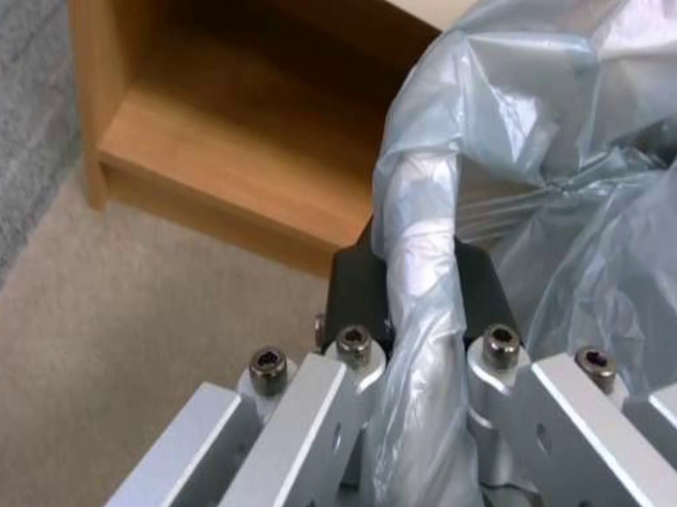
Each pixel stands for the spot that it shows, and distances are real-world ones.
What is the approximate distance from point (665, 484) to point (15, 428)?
434 mm

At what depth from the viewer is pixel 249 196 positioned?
449mm

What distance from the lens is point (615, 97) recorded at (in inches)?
5.07

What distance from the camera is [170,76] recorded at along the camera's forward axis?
48.7cm

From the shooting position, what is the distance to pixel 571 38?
12.0cm

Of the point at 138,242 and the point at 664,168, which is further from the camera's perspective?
the point at 138,242

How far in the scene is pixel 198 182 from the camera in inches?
17.16

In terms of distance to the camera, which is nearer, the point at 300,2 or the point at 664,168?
the point at 664,168

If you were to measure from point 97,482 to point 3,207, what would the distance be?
230mm

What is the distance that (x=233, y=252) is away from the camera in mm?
494

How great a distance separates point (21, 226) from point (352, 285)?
0.442 metres

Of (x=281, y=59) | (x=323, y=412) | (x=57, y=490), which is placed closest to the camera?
(x=323, y=412)

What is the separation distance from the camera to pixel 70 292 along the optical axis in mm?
418

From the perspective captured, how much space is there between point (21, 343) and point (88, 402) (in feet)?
0.231

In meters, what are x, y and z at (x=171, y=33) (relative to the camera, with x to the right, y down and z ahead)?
(-0.200, -0.199, 0.518)

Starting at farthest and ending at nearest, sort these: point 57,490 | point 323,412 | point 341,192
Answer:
1. point 341,192
2. point 57,490
3. point 323,412

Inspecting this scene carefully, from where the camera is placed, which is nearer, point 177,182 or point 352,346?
point 352,346

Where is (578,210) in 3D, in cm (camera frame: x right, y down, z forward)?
(9.1, -1.2, 15.6)

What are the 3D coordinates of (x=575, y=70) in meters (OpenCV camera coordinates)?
(0.071, -0.041, 0.123)

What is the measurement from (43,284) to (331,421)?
1.411 feet

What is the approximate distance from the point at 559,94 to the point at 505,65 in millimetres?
21

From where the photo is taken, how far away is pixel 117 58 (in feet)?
1.333

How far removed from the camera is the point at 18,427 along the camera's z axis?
35.9cm
